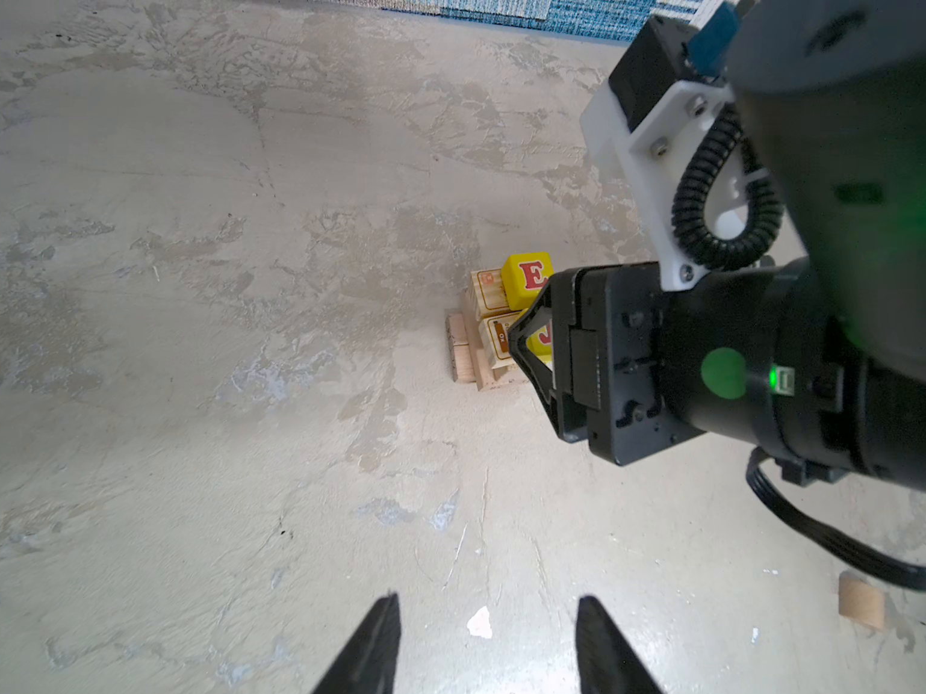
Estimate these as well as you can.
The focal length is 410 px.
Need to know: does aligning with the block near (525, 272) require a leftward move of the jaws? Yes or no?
no
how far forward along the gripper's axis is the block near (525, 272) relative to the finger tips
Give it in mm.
around 188 millimeters
